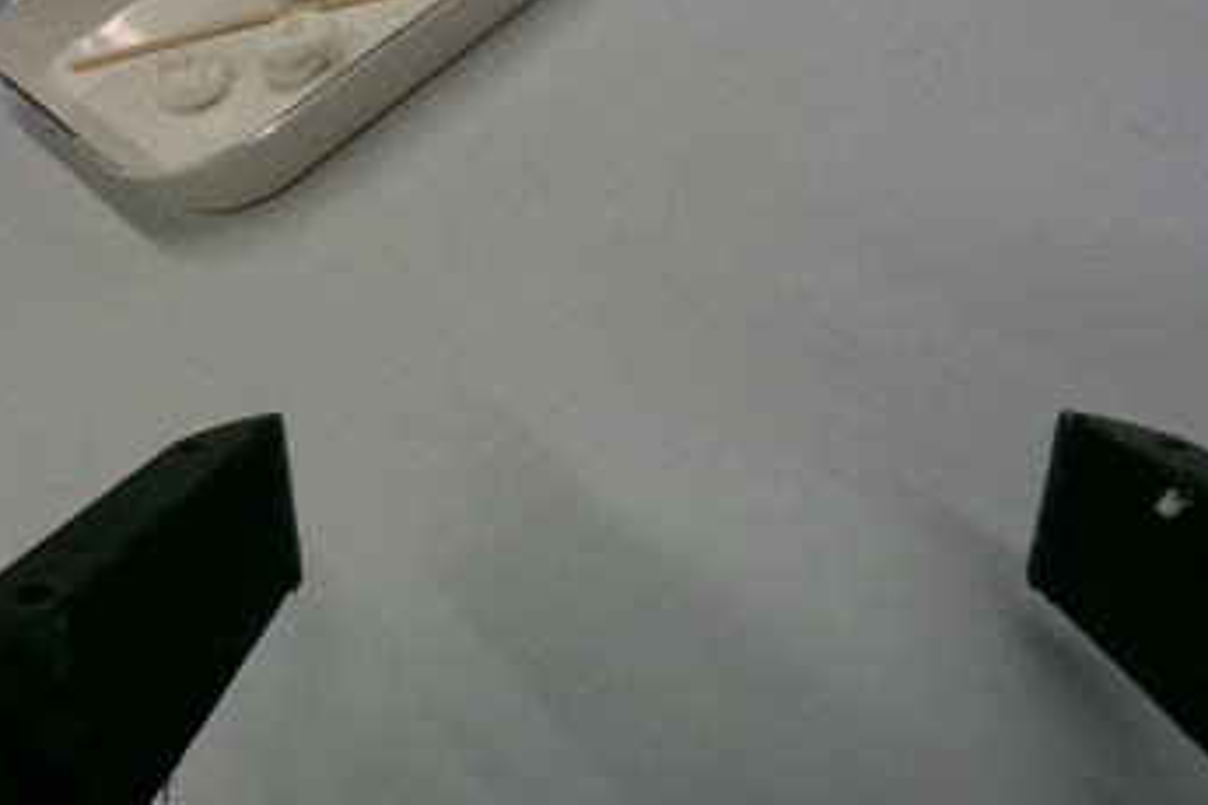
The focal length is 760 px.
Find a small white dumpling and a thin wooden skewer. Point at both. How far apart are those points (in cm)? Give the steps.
Small white dumpling: pixel (299, 47), depth ~ 20.0 cm
Thin wooden skewer: pixel (99, 61), depth ~ 24.0 cm
Difference across the image ~ 8.0 cm
Depth difference = 24.0 - 20.0 = 4.0 cm
Straight-line distance = sqrt(difference across the image**2 + depth difference**2) = sqrt(8.0**2 + 4.0**2) = 8.9 cm
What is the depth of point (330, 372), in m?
0.149
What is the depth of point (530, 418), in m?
0.133
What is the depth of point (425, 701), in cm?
10.8
